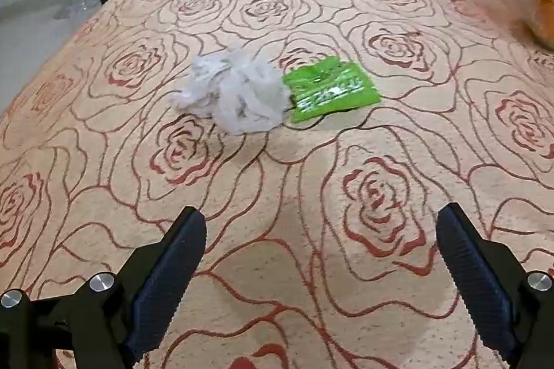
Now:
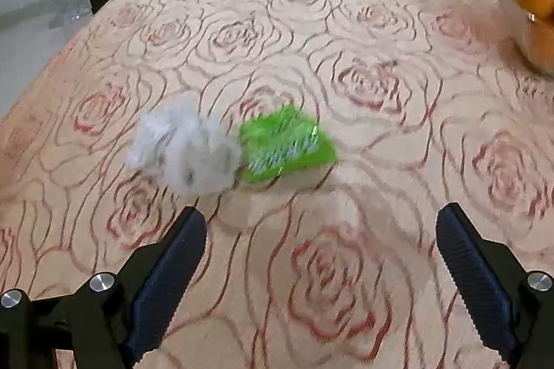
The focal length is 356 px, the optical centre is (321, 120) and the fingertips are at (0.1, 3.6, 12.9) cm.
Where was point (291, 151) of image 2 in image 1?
[337, 92]
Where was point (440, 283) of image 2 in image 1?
[478, 210]
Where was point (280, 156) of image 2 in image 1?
[327, 97]
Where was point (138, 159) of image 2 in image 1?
[189, 96]
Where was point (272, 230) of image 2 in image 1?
[322, 161]
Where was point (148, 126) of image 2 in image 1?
[201, 65]
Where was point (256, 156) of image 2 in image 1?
[303, 98]
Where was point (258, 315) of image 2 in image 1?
[313, 236]
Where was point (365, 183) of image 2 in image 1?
[403, 123]
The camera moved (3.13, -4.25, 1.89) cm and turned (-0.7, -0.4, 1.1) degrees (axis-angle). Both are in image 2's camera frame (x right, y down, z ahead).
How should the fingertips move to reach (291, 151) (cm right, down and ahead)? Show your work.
Match in image 1: (337, 92)
Lens distortion: small
With the camera's turn undone = (337, 92) rotated by (0.7, 0.4, -1.1) degrees = (339, 87)
Parallax in y = 87 − 151 = -64 px
Pixels from centre = 87 − 120 = -33 px
Depth = (focal length × move down − pixels from centre × move ahead) ÷ parallax = (356 × (-4.25) − (-33) × 1.89) ÷ (-64) = (-1513 − (-62.37)) ÷ (-64) = -1450.63 ÷ (-64) = 22.7 cm
Right of the camera = (x − centre x) × depth ÷ focal length = (291 − 321) × 22.7 ÷ 356 = -1.9 cm
Down from the camera = (y − centre y) × depth ÷ focal length = (151 − 120) × 22.7 ÷ 356 = 2.0 cm
Offset = (right, down, depth) − fingertips = (-1.9, 2.0, 22.7) − (0.1, 3.6, 12.9) = (-2.0, -1.6, 9.8) cm
Is that point where the fingertips would close? no
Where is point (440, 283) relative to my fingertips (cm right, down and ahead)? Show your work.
Match in image 1: (478, 210)
Lens distortion: too large to triangulate
Depth ≈ 17.2 cm
Right of the camera ≈ 6.5 cm
Down from the camera ≈ 8.9 cm
Offset = (right, down, depth) − fingertips = (6.5, 8.9, 17.2) − (0.1, 3.6, 12.9) = (6.4, 5.3, 4.3) cm
Is that point where the fingertips would close? no
